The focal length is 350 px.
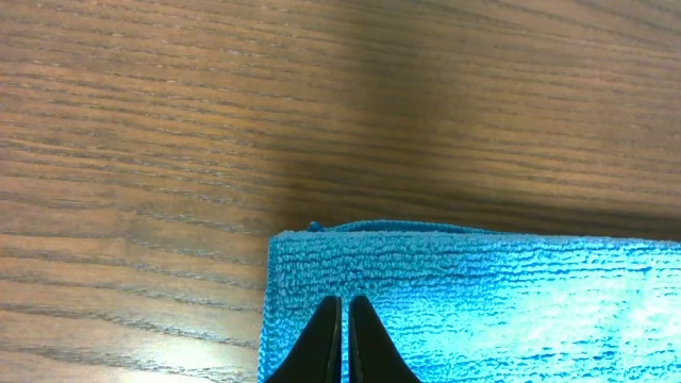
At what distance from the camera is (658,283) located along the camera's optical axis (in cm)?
15.3

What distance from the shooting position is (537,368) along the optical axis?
151 millimetres

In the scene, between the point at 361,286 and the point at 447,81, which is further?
the point at 447,81

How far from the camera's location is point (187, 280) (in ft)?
0.47

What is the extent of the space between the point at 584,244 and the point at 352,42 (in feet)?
0.46

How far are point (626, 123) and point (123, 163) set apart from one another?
0.25 meters

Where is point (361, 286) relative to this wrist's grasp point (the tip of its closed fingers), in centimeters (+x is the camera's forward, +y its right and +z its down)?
(4.0, 0.8, 0.3)

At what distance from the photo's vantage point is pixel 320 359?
0.06 m

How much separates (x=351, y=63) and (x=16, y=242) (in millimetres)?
159

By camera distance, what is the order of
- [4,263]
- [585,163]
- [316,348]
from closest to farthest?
[316,348] < [4,263] < [585,163]

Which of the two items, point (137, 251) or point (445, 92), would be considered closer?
point (137, 251)

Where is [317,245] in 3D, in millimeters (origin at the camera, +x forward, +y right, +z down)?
(133, -10, 20)

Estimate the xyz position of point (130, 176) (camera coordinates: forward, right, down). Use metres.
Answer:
(0.145, -0.090, -0.007)

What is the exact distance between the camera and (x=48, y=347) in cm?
13.3

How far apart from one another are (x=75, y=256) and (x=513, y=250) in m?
0.18

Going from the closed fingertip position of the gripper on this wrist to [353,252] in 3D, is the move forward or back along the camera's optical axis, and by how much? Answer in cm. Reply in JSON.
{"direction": "forward", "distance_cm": 3.9}

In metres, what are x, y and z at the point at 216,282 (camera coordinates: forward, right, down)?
(0.145, -0.054, 0.038)

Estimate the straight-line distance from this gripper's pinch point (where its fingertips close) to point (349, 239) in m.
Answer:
0.04

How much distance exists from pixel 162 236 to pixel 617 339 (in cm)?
20.7

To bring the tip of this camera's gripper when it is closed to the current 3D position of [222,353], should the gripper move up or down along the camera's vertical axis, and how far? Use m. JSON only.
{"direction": "down", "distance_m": 0.033}

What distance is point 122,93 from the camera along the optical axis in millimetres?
148

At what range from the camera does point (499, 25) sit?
181mm

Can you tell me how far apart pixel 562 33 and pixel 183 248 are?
0.726 ft

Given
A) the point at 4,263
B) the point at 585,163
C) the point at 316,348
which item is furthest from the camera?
the point at 585,163

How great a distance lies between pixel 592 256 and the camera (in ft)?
0.48

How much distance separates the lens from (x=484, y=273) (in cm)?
14.2

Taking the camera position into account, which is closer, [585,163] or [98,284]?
[98,284]
